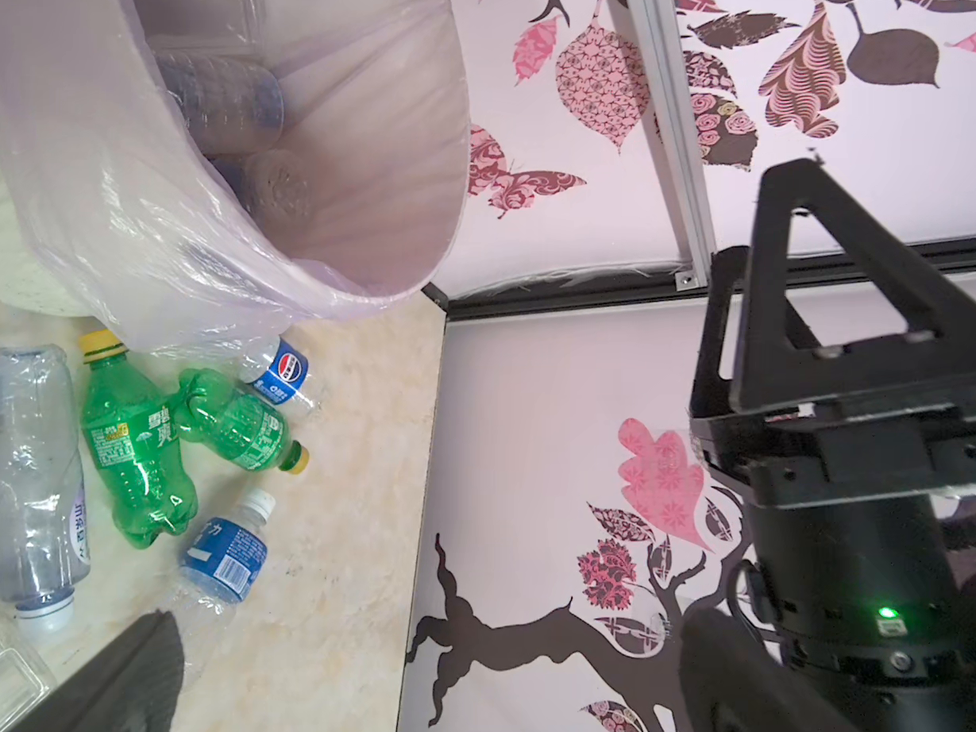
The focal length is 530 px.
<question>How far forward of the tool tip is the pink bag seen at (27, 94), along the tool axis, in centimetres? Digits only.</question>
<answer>14.3</answer>
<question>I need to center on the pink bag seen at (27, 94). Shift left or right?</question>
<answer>left</answer>
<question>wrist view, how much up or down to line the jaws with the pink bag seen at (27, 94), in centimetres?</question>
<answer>up: 7.6</answer>
